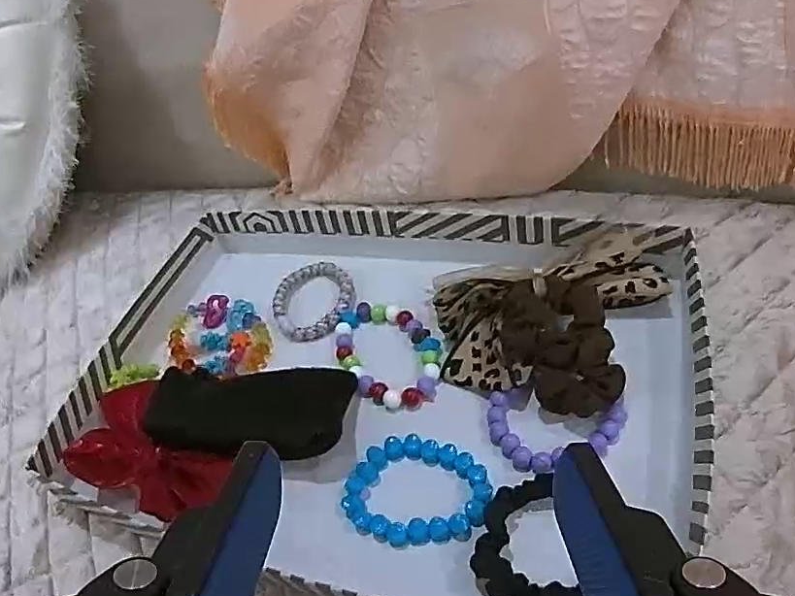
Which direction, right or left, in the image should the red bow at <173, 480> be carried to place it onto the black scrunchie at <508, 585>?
Right.

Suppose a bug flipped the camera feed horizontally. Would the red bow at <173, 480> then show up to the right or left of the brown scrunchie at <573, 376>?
Right.

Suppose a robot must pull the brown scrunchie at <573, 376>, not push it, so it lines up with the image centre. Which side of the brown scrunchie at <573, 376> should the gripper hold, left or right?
Left.

